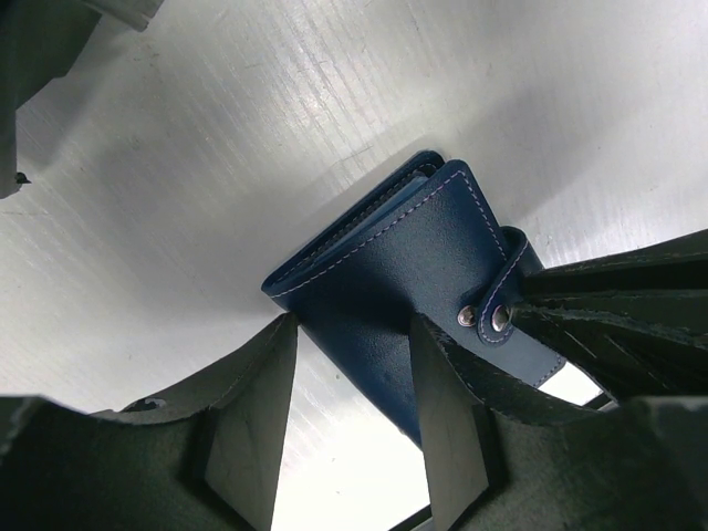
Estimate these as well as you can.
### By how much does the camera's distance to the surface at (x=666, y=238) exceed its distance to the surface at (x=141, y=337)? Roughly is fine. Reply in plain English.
The surface at (x=666, y=238) is farther from the camera than the surface at (x=141, y=337) by 4cm.

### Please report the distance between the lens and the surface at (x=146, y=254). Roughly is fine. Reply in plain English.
From the viewpoint of this photo, the surface at (x=146, y=254) is 14cm away.

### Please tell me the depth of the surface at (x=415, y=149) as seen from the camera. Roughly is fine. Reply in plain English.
From the lens, the surface at (x=415, y=149) is about 14cm away.

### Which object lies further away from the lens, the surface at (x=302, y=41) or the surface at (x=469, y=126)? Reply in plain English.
Given the surface at (x=302, y=41) and the surface at (x=469, y=126), the farther one from the lens is the surface at (x=469, y=126).

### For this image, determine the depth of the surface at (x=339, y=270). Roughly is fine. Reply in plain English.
In camera coordinates, the surface at (x=339, y=270) has a depth of 14cm.

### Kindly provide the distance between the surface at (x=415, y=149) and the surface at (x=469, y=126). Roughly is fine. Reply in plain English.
The real-world distance between the surface at (x=415, y=149) and the surface at (x=469, y=126) is approximately 2cm.

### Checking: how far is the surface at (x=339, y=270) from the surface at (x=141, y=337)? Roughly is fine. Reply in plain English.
As the crow flies, the surface at (x=339, y=270) to the surface at (x=141, y=337) is 7cm.

